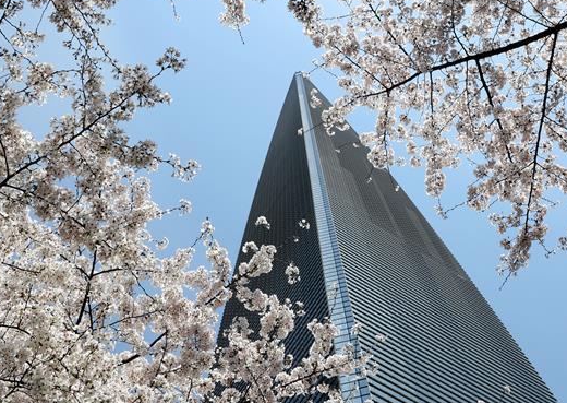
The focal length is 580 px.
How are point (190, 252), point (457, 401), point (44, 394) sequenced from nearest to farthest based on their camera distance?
1. point (44, 394)
2. point (190, 252)
3. point (457, 401)

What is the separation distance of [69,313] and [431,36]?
5.70 m

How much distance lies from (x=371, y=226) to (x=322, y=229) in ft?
33.1

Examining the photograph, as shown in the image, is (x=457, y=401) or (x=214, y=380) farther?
(x=457, y=401)

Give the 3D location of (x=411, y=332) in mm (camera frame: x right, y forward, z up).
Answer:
(9137, 41215, -9220)

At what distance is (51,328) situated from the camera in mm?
5425

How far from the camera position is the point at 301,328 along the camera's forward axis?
40.9 metres

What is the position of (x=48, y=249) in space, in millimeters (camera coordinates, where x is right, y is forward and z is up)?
(-2510, 6444, -501)

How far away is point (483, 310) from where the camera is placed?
5938 cm

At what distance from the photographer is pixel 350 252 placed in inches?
1806

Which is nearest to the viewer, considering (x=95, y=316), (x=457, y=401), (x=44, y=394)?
(x=44, y=394)

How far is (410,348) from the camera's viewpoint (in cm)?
3837

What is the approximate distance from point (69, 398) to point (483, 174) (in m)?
5.95

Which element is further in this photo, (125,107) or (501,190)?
(501,190)

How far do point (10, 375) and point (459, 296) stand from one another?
2204 inches

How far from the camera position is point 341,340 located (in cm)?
3239

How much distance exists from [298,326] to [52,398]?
1480 inches

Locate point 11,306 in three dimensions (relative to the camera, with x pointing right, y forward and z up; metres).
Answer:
(-2.60, 5.82, -0.99)

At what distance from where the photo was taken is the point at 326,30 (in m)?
8.83

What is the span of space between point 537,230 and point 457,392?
33931 millimetres

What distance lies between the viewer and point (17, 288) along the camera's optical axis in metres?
6.06

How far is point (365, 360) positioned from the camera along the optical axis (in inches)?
361

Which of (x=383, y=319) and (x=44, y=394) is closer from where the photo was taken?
(x=44, y=394)
